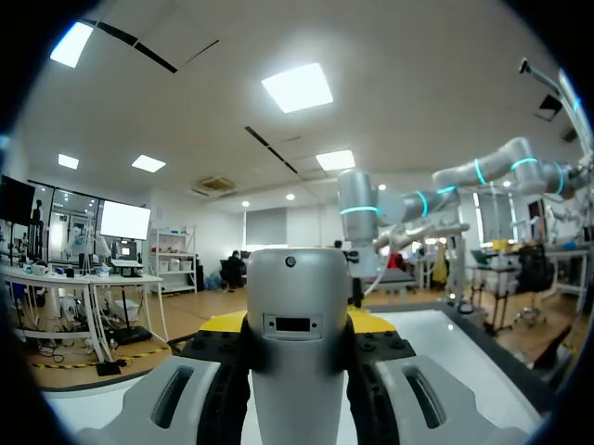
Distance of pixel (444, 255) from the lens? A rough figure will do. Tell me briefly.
It's roughly 3.3 metres from the lens.
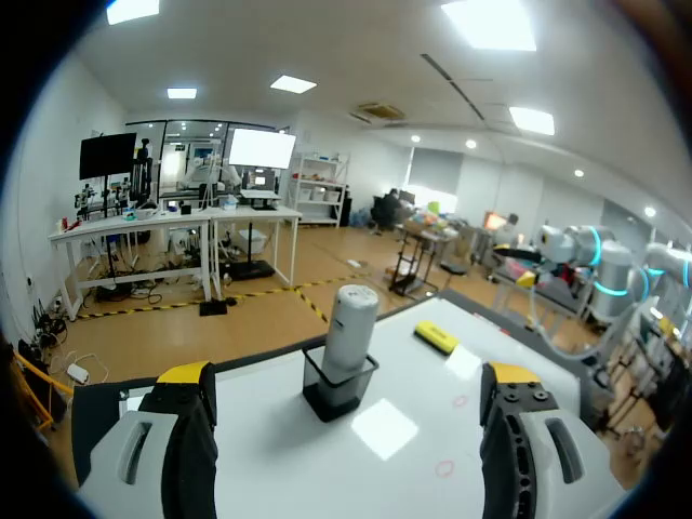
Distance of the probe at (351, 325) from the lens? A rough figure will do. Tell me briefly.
It's roughly 0.2 metres from the lens.
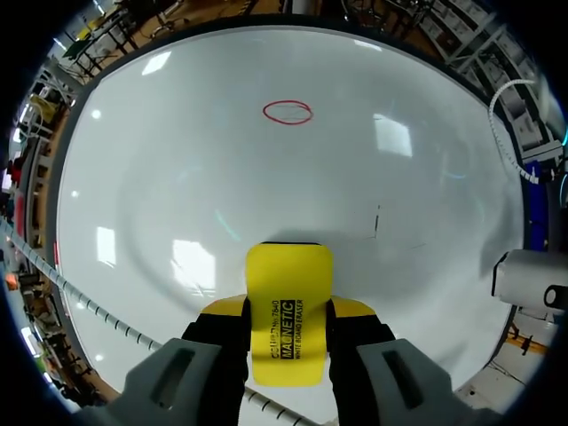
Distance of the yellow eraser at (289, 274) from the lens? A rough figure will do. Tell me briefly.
It's roughly 0.1 metres from the lens.
